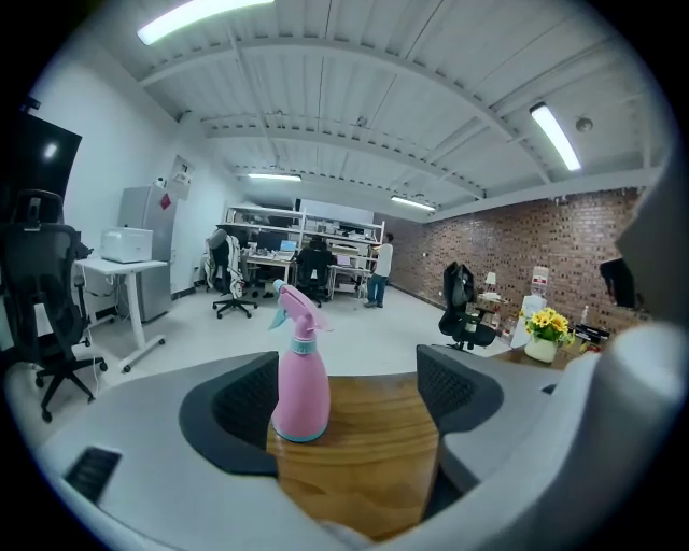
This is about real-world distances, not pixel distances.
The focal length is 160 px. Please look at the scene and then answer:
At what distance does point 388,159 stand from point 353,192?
177.3cm

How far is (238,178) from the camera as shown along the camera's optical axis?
338.7 centimetres

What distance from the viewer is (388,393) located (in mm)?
258

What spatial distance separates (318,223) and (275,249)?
1375 millimetres

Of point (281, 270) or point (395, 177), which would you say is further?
point (281, 270)

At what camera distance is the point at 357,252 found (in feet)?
12.40

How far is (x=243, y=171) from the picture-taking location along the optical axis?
10.354 feet

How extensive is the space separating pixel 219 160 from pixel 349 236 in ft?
10.93

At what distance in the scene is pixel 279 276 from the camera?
12.180 feet

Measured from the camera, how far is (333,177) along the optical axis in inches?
140.11

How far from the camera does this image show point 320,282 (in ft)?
9.22

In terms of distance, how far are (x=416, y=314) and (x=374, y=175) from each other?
3.15 m

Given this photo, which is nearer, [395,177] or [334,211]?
[395,177]

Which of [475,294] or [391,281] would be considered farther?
[391,281]

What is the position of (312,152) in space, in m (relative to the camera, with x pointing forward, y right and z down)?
(2.612, -0.623, -2.276)

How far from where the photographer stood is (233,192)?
331.0 centimetres

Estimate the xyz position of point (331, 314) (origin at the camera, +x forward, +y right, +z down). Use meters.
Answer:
(2.589, -0.242, 0.685)

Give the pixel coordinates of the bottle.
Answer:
[299, 378]
